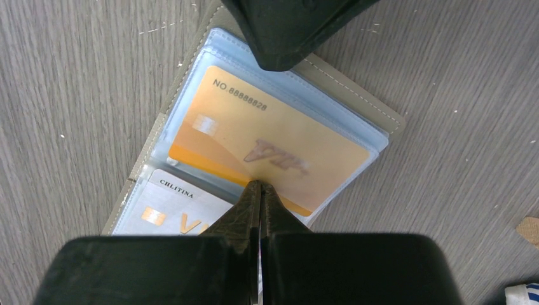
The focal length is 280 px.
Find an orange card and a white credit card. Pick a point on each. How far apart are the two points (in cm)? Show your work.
Orange card: at (248, 139), depth ≈ 12.8 cm
White credit card: at (175, 209), depth ≈ 14.3 cm
Gap across the image ≈ 5.3 cm
Depth gap = 14.3 − 12.8 = 1.5 cm
Straight-line distance = √(gap across the image² + depth gap²) = √(5.3² + 1.5²) = 5.5 cm
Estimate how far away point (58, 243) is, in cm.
16.6
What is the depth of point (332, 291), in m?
0.03
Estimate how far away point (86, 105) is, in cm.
12.8
